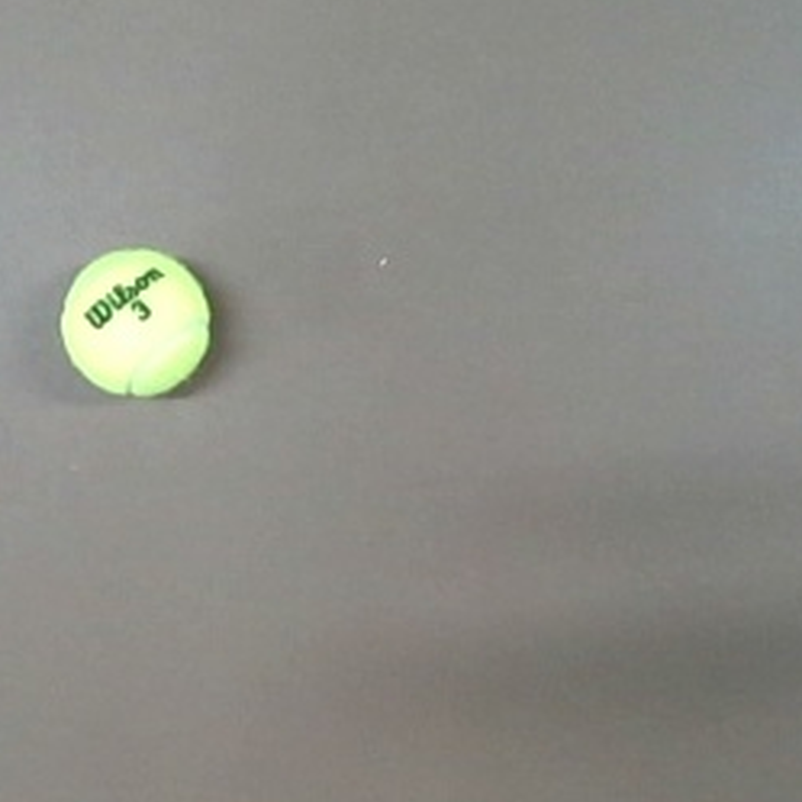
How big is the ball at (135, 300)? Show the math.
Real size ≈ 6.5 cm
Endpoints: (135, 249), (135, 394)
Apparent size = 394 - 249 = 145 px
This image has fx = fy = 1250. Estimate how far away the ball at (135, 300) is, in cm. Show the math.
Distance from the camera = focal length · real size / apparent size = 1250 · 6.5 / 145 = 56.0 cm
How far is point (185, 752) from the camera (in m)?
0.65
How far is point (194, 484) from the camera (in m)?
0.63
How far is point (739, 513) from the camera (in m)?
0.62
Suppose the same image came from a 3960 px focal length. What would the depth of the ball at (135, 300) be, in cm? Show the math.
Distance from the camera = focal length · real size / apparent size = 3960 · 6.5 / 145 = 177.5 cm
